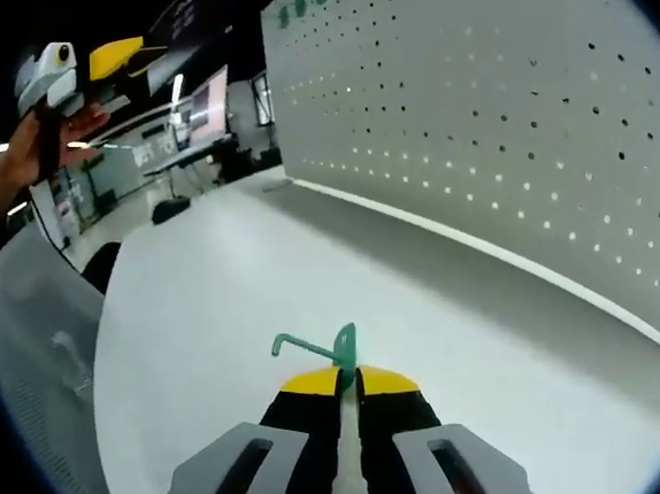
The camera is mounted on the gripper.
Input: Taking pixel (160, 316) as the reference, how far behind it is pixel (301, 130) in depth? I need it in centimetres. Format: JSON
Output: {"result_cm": 17.1}
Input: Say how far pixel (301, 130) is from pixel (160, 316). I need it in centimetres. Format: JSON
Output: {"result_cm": 32.8}
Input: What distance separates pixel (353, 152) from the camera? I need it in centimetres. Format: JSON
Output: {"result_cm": 29.1}
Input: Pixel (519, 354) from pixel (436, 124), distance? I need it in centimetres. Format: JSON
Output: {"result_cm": 19.8}
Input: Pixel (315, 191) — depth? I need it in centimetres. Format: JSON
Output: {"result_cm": 40.0}
